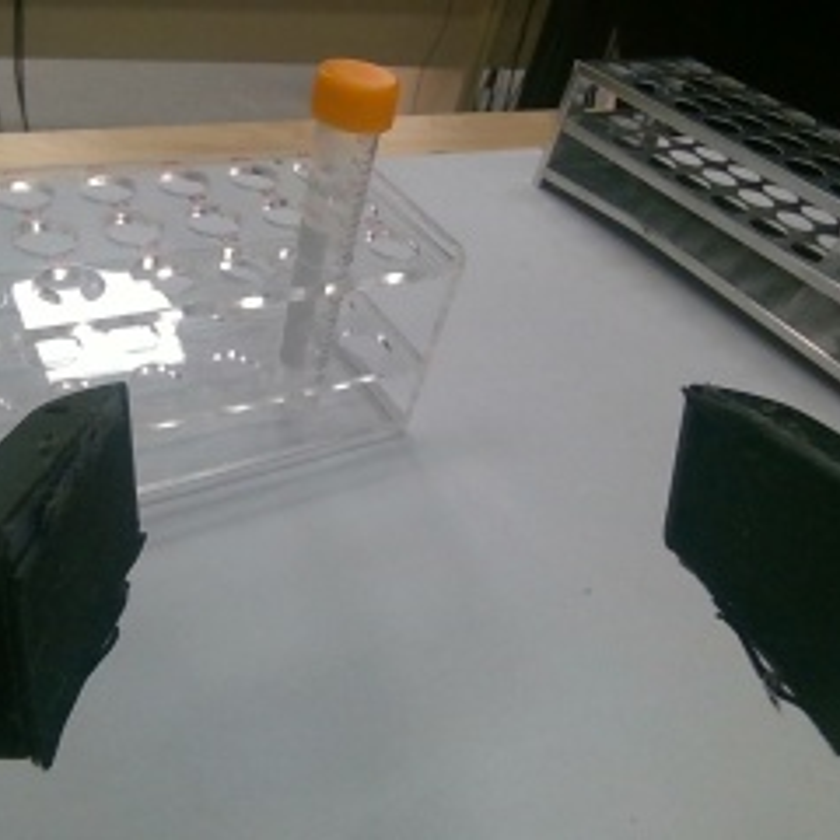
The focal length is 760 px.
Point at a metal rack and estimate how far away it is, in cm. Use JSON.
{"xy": [684, 152], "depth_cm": 40.2}
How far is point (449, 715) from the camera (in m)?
0.197
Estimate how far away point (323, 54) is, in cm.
159.7
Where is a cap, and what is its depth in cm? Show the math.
Location: (355, 96)
Endpoints: (313, 96), (397, 96)
Size in pixels = 397 - 313 = 84 px
Actual size: about 2.0 cm
Depth = focal length * actual size / size in pixels = 760 * 2.0 / 84 = 18.1 cm
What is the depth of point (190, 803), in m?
0.170
